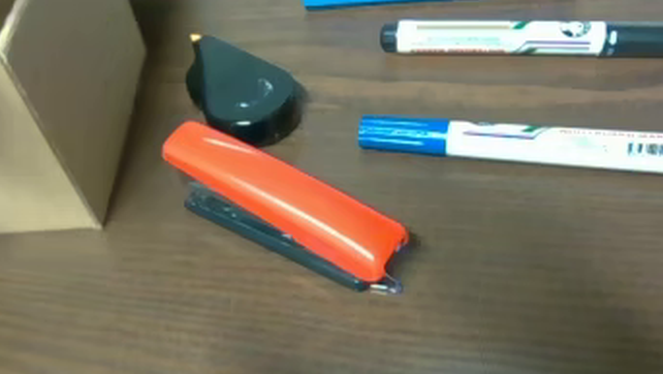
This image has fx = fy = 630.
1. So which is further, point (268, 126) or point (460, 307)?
point (268, 126)
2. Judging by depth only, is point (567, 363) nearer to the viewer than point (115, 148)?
yes
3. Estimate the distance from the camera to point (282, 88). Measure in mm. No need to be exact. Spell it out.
three hundred three millimetres
